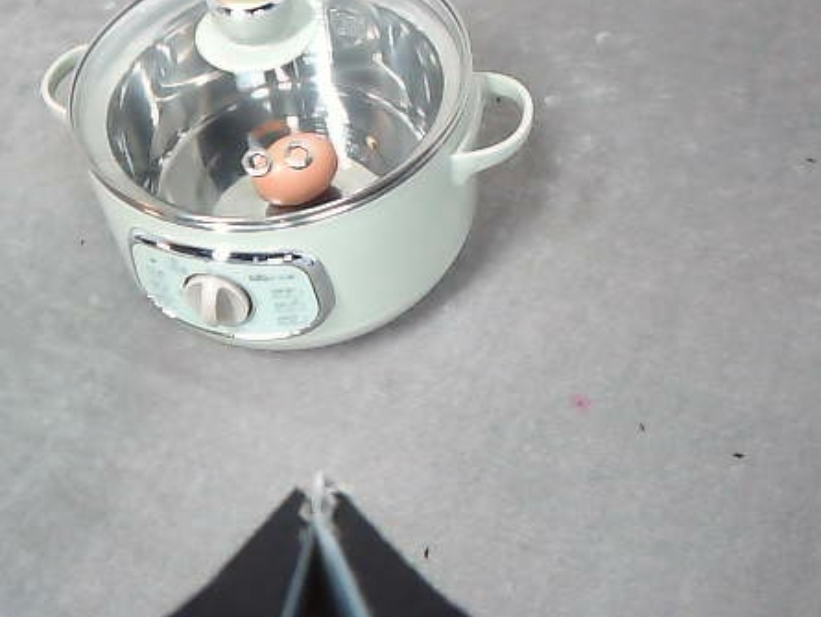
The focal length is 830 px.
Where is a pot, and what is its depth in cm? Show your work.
Position in the image: (347, 285)
Opposite edges: (130, 261), (457, 15)
Apparent size = sqrt((457 - 130)^2 + (261 - 15)^2) = 409 px
Actual size: about 24.3 cm
Distance from the camera = focal length * actual size / apparent size = 830 * 24.3 / 409 = 49.3 cm
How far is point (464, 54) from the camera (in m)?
0.479
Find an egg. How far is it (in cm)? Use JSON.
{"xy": [307, 165], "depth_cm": 52.9}
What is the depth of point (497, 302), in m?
0.546
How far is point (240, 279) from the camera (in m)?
0.456
